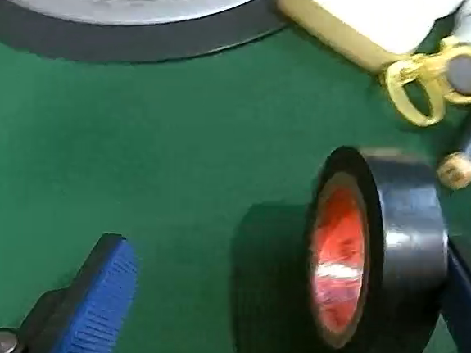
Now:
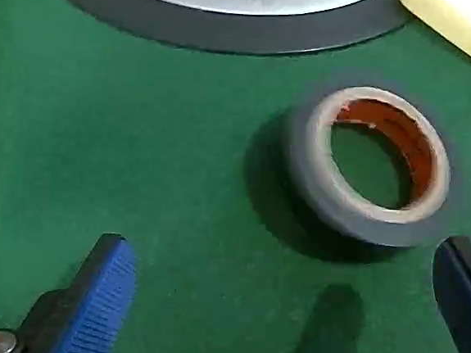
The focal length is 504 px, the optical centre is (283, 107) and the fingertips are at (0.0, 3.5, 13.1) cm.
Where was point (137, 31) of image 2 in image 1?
[16, 44]
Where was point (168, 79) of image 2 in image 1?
[39, 89]
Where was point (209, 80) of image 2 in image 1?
[77, 89]
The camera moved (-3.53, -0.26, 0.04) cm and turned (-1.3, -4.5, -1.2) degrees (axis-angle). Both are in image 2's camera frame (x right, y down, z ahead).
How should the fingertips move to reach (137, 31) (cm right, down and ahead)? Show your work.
In image 1: (16, 44)
Lens distortion: too large to triangulate
Estimated depth ~ 18.5 cm
Right of the camera ~ -5.6 cm
Down from the camera ~ -2.9 cm
Offset = (right, down, depth) - fingertips = (-5.6, -2.9, 18.5) - (0.0, 3.5, 13.1) = (-5.6, -6.4, 5.4) cm
Between the fingers? no
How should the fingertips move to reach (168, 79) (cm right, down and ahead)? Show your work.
In image 1: (39, 89)
Lens distortion: too large to triangulate
Estimated depth ~ 17.6 cm
Right of the camera = (x - centre x) * depth / focal length = (168 - 283) * 17.6 / 504 = -4.0 cm
Down from the camera = (y - centre y) * depth / focal length = (79 - 107) * 17.6 / 504 = -1.0 cm
Offset = (right, down, depth) - fingertips = (-4.0, -1.0, 17.6) - (0.0, 3.5, 13.1) = (-4.0, -4.5, 4.5) cm
Between the fingers? no
